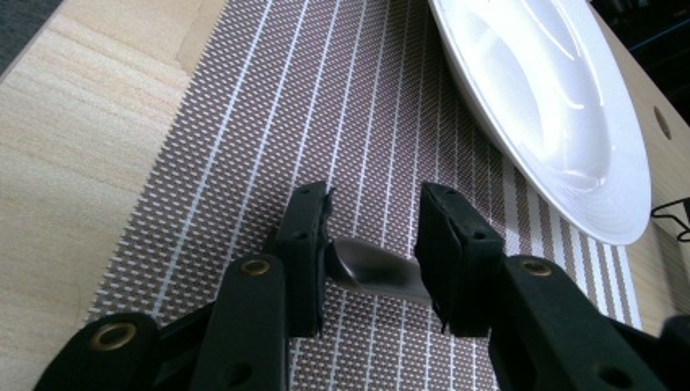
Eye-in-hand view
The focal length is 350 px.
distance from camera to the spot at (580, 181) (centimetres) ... 19.6
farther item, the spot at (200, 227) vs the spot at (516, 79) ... spot at (516, 79)
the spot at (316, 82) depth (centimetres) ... 13.0
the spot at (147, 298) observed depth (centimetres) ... 8.1
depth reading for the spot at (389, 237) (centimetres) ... 12.9
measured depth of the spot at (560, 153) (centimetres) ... 21.6
